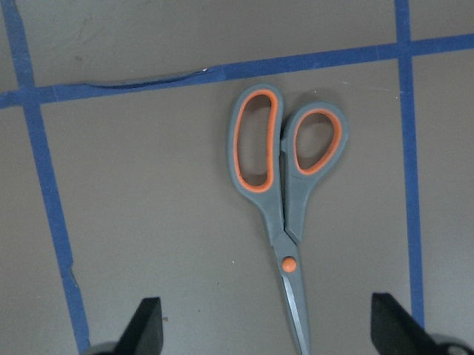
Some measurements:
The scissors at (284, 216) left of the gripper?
no
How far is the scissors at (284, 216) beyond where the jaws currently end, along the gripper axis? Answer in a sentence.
Along the tool axis, the scissors at (284, 216) sits beyond the tool tip by 73 millimetres.
